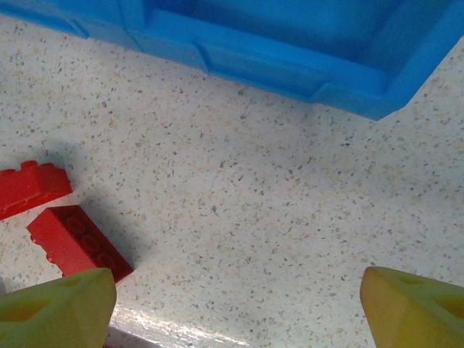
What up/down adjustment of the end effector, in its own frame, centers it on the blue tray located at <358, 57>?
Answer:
up by 6.0 cm
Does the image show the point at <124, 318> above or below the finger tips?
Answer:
below
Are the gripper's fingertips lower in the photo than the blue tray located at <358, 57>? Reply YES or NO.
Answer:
YES
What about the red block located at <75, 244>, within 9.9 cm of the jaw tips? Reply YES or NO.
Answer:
NO
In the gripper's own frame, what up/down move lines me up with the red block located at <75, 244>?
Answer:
down by 4.1 cm
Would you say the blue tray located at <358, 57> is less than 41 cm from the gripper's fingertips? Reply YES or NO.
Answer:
YES
